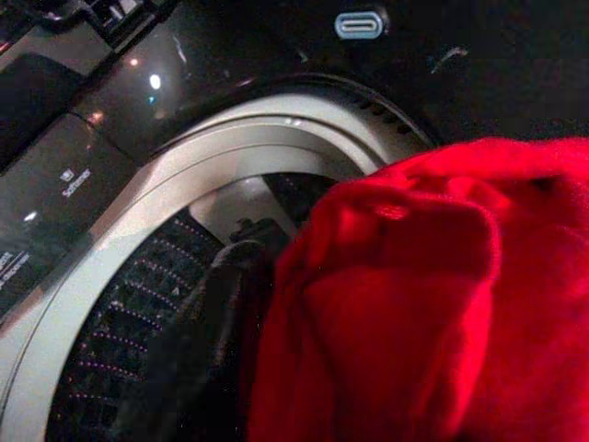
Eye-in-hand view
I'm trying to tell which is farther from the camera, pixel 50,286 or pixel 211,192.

Pixel 211,192

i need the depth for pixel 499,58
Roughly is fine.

19 cm

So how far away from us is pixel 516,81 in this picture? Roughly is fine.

19 cm

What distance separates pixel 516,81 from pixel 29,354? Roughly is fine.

50 cm

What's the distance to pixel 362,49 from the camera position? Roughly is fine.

26 cm

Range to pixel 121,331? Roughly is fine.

51 cm

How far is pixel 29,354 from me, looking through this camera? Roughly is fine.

40 cm

